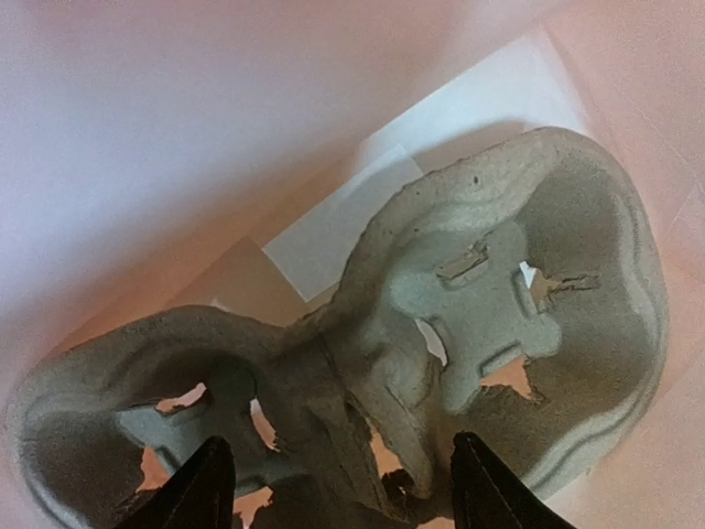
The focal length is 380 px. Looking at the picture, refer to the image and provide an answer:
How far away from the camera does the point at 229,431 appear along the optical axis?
108 millimetres

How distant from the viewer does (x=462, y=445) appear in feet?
0.293

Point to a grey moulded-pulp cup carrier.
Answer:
[475,298]

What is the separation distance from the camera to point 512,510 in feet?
0.190
